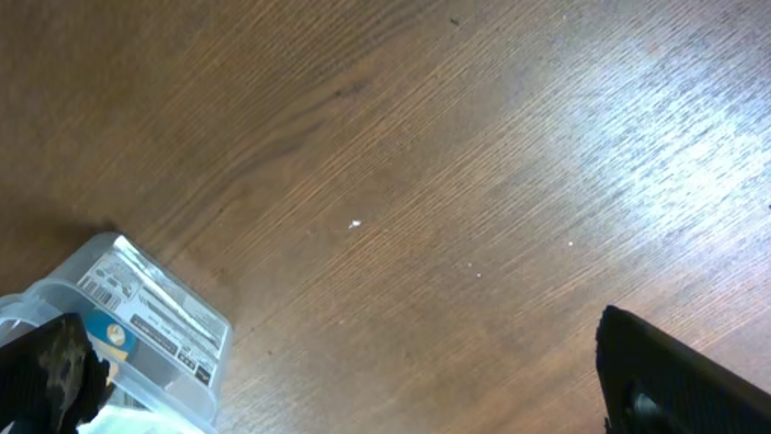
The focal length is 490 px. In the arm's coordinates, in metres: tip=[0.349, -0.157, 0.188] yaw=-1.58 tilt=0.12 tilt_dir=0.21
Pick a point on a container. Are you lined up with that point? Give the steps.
Container: at (159, 331)
Going straight down, the gripper lands at: (336, 117)
Gap right in the picture ≈ -0.096 m
Gap up in the picture ≈ -0.109 m
Picture right, in the arm's axes = (cos(yaw), sin(yaw)) = (cos(-1.58), sin(-1.58)) = (-0.009, -1.000)
Picture up, in the arm's axes = (-sin(yaw), cos(yaw)) = (1.000, -0.009)
Move = gap right * picture right + gap up * picture up = -0.096 * (-0.009, -1.000) + (-0.109) * (1.000, -0.009) = (-0.108, 0.097) m
Target = tip + move = (0.349, -0.157) + (-0.108, 0.097) = (0.241, -0.060) m
Length of the move = sqrt((-0.108)^2 + 0.097^2) = 0.145 m
Lined up (within 0.02 m)? 0.145 >= 0.02, so no
